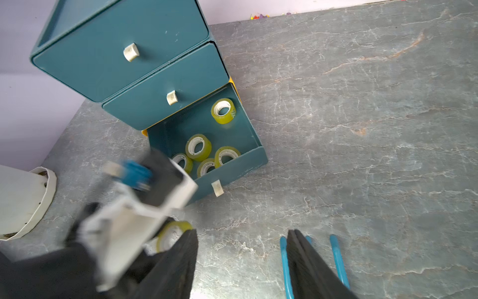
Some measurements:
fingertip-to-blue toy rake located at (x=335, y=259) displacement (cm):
right 11.4, down 11.6, forward 6.2
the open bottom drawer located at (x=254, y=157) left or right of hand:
right
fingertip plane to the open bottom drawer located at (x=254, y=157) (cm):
15.7
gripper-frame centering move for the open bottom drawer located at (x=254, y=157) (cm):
right 2.1, down 4.0
